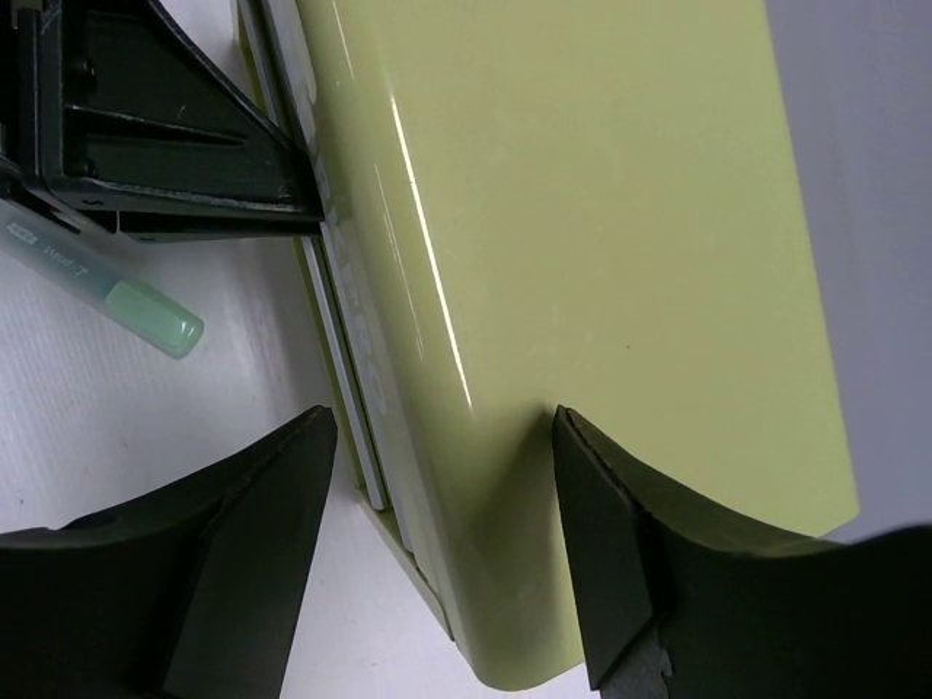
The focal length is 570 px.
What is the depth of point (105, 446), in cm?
29.5
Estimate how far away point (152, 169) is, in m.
0.167
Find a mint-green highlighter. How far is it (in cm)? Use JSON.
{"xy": [47, 248], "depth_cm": 27.4}
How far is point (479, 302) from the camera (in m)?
0.146
